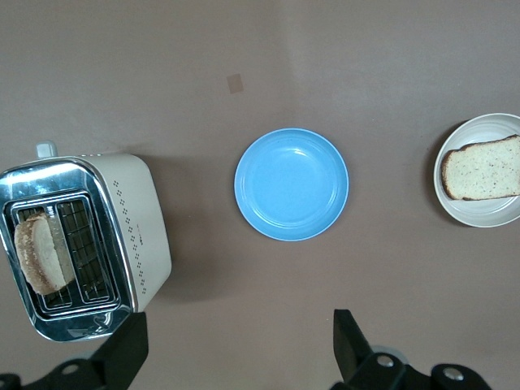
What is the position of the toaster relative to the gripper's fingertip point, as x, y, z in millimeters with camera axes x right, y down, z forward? (-198, -61, 234)
